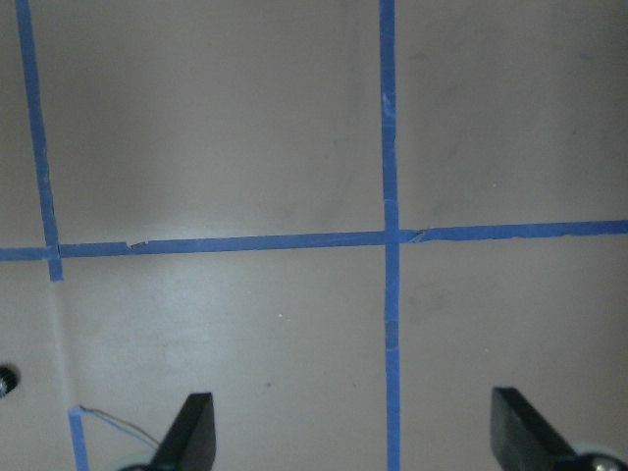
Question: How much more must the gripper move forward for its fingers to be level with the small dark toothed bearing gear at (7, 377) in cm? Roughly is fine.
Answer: 18

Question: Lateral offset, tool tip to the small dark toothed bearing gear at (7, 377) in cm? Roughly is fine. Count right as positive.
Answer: -25

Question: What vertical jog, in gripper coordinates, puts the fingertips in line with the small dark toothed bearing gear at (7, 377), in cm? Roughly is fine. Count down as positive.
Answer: 7

